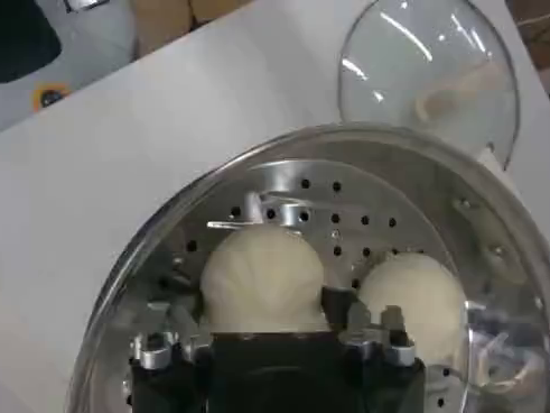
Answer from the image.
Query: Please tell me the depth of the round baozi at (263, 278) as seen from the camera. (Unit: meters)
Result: Approx. 0.189 m.
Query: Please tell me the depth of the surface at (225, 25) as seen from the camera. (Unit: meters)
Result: Approx. 0.403 m.
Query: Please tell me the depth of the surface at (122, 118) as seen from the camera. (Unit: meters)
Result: Approx. 0.355 m.
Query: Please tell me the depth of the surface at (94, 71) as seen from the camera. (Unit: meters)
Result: Approx. 0.785 m.
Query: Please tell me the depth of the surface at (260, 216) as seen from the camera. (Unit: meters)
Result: Approx. 0.241 m.
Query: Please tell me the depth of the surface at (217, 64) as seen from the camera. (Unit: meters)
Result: Approx. 0.396 m.
